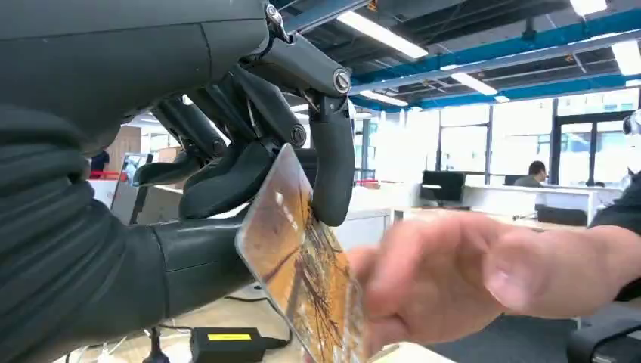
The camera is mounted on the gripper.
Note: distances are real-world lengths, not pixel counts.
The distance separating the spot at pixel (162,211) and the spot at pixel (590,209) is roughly 2.4 m.
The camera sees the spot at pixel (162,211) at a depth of 1.4 m.
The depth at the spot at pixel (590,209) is 2.0 m.
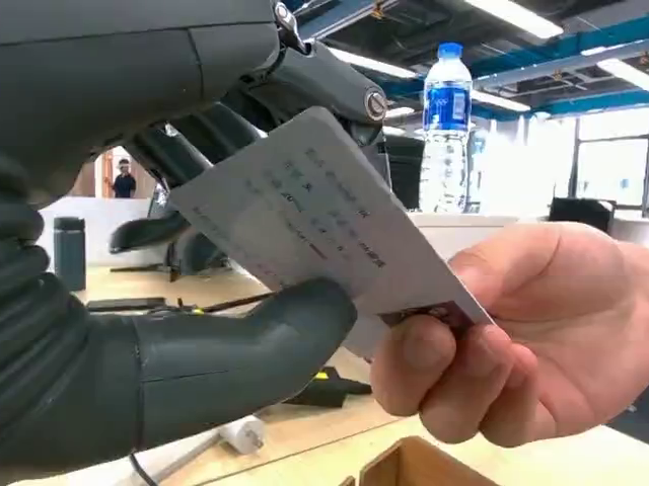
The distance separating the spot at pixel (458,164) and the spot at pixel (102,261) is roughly 1.3 m.
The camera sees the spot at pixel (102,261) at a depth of 1.5 m.
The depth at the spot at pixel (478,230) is 0.5 m.
